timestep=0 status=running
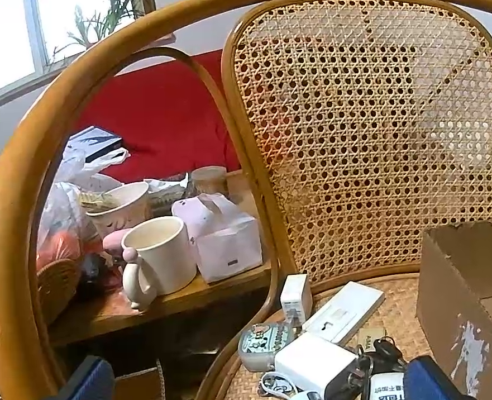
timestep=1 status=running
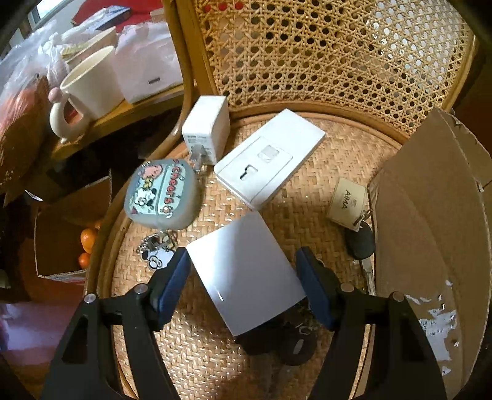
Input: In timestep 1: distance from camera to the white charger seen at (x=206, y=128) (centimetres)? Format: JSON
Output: {"result_cm": 13.0}
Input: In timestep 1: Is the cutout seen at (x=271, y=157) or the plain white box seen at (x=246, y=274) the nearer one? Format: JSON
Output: {"result": "plain white box"}
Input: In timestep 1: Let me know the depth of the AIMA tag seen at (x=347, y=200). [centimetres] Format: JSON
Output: {"result_cm": 14.8}
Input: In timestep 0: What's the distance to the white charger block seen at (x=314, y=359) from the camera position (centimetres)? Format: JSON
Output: {"result_cm": 28.8}
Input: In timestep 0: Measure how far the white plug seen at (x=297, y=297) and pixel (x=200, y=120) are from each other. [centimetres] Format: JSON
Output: {"result_cm": 144.6}
